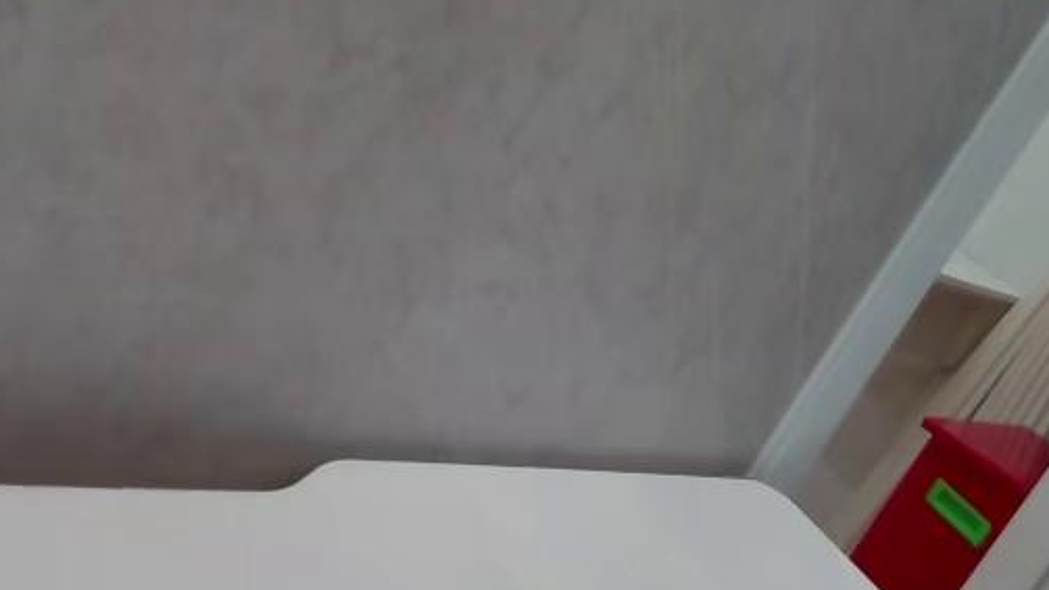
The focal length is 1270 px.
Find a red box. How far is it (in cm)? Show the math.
Location: (977, 470)
Opposite edges: (904, 477), (994, 537)
Size in pixels = √((994 - 904)² + (537 - 477)²) = 108 px
True size ≈ 14.4 cm
Depth = focal length · true size / size in pixels = 1270 · 14.4 / 108 = 169.3 cm
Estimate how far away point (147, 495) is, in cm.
51.0
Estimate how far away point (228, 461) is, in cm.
58.5
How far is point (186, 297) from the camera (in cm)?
52.2
